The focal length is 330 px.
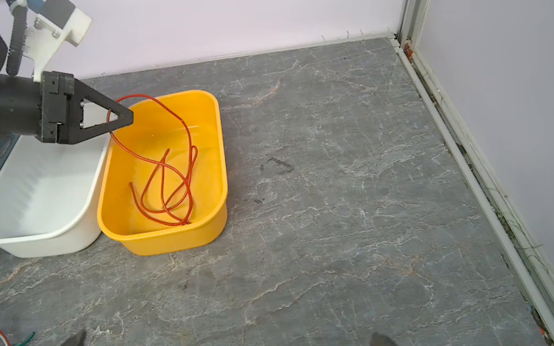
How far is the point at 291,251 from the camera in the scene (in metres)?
0.40

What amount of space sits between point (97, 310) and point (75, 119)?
0.21 metres

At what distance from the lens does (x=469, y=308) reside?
0.36 metres

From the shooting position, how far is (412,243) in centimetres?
40.3

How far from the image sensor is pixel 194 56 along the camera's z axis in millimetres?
699

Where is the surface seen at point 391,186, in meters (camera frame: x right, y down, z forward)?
(0.145, 0.016, 0.454)

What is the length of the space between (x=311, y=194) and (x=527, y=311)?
236 millimetres

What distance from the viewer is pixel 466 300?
1.191 feet

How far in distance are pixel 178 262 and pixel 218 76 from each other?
1.226ft

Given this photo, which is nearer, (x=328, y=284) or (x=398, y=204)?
(x=328, y=284)

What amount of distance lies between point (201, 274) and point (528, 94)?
432 millimetres

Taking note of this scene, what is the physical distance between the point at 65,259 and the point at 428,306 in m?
0.44

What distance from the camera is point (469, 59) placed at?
53.3 cm

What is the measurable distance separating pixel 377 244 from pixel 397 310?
71 mm

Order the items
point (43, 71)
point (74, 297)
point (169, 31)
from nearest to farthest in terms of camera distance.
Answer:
1. point (43, 71)
2. point (74, 297)
3. point (169, 31)

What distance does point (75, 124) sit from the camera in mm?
321

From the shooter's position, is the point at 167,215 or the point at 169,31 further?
the point at 169,31

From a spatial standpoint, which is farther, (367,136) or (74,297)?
(367,136)

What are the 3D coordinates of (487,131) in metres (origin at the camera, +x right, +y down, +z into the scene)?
(0.286, -0.054, 0.503)

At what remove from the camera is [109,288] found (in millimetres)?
379

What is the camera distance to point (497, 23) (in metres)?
0.47

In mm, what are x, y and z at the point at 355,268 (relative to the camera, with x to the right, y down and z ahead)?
(84, 101, 387)

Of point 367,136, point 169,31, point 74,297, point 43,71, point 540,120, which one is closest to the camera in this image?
point 43,71
